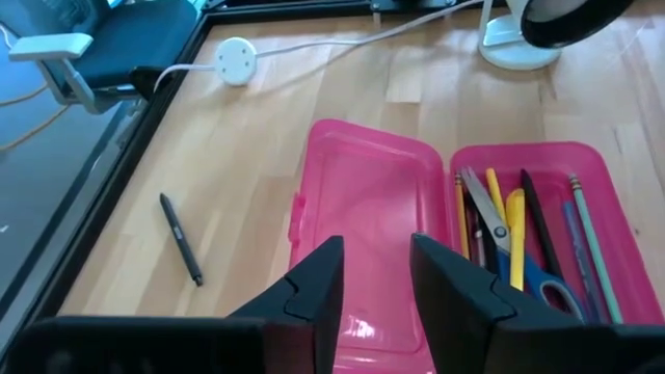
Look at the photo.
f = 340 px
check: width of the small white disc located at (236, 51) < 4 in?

yes

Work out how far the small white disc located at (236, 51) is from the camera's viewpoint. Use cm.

Somewhere near 50.4 cm.

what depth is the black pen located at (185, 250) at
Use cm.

It's roughly 38.2 cm from the lens.

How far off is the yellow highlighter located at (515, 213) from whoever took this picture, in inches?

About 12.7 in from the camera.

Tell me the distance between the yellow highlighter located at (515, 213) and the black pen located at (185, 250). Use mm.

Best guess: 353 mm.

